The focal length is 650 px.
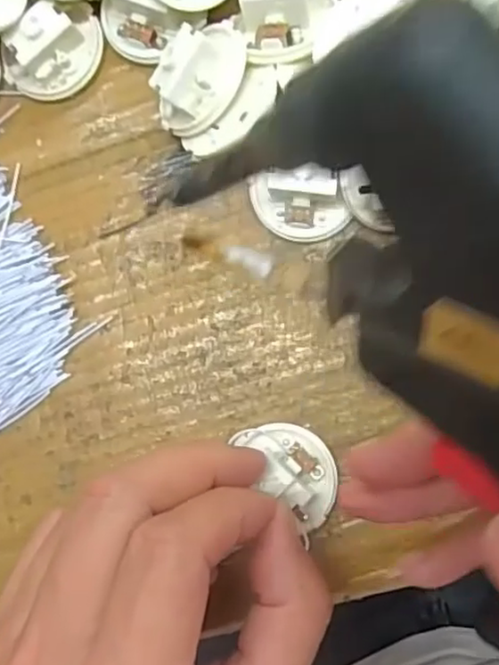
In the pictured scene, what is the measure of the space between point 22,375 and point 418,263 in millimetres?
174

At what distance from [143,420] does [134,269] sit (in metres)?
0.055

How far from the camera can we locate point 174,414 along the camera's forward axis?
234mm

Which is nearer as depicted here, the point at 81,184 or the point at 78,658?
the point at 78,658

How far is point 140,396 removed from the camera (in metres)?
0.237

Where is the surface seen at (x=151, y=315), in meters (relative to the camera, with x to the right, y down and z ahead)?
(-0.035, -0.006, 0.239)

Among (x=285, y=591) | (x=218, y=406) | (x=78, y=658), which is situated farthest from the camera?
(x=218, y=406)

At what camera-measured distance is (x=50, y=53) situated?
23.9 cm

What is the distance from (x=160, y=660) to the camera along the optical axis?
0.465 feet

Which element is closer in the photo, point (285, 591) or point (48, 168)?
point (285, 591)

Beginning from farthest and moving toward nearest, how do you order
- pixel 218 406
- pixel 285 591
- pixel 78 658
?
pixel 218 406 → pixel 285 591 → pixel 78 658

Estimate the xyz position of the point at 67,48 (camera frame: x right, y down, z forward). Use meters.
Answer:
(-0.065, -0.101, 0.242)

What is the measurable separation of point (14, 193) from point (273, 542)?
0.160m

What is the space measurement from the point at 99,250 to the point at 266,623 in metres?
0.143

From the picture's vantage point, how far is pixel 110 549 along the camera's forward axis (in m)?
0.160

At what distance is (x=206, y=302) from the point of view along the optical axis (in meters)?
0.235

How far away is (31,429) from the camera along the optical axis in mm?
242

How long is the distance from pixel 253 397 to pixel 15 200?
115 mm

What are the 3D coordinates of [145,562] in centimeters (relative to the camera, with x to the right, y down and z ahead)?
(-2.5, 5.5, 15.1)

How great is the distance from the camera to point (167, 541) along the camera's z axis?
154mm

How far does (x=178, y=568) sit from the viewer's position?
0.152 meters

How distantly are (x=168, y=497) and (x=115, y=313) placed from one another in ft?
0.292

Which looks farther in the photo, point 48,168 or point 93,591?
point 48,168
